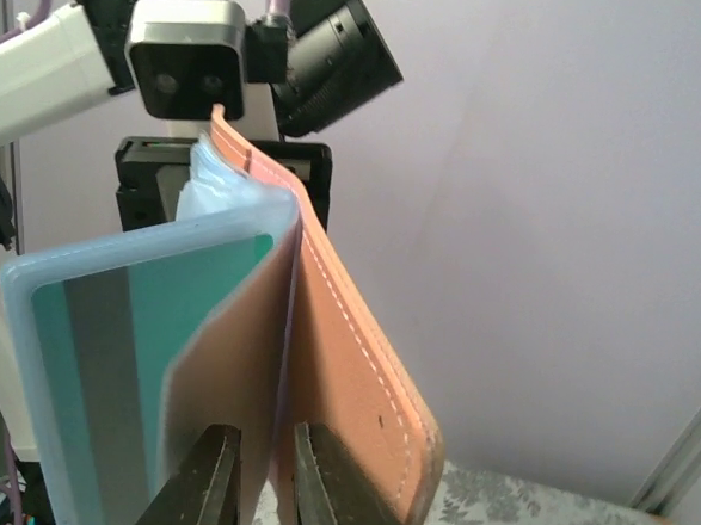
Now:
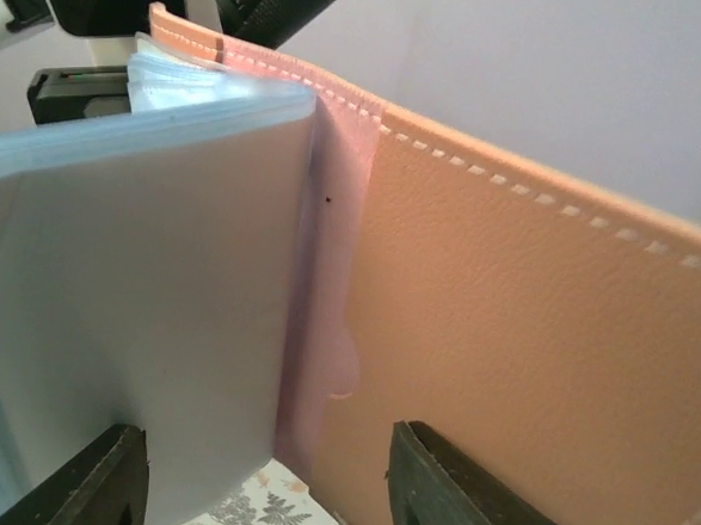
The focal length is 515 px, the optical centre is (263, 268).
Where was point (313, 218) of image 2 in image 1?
moved
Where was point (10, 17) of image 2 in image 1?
[112, 84]
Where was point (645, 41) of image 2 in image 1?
[699, 133]
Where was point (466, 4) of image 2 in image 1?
[520, 85]
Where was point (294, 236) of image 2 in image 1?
moved
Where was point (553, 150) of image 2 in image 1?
[599, 229]
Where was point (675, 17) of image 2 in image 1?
out of view
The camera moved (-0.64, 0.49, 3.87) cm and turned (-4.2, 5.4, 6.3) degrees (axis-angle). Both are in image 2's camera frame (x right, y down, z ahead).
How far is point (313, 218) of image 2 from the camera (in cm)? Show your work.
Match in image 1: it moved, so can't triangulate
Estimated depth: about 9.1 cm
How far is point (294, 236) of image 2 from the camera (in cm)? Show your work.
Match in image 1: it moved, so can't triangulate
Estimated depth: about 9.3 cm
